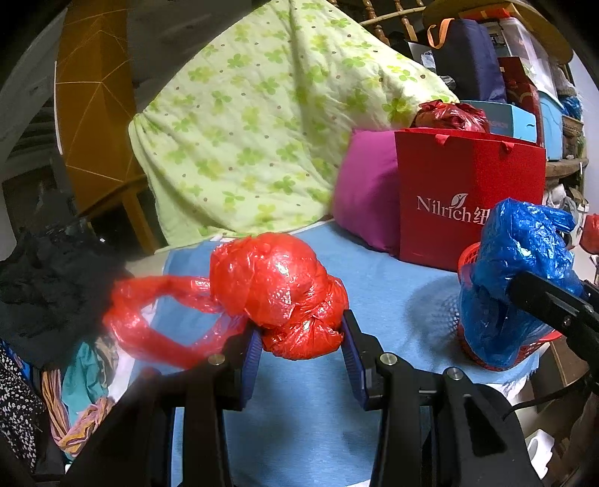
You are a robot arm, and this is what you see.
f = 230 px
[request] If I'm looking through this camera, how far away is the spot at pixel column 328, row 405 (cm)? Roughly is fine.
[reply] 30 cm.
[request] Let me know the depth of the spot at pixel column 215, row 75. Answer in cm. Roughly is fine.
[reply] 84 cm.
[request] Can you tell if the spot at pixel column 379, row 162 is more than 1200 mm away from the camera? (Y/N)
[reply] N.
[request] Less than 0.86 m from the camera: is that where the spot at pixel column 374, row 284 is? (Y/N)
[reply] Y.
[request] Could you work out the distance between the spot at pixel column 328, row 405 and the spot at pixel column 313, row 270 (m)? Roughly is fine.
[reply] 0.30 m.
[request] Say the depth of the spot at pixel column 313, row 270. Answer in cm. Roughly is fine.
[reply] 11 cm.
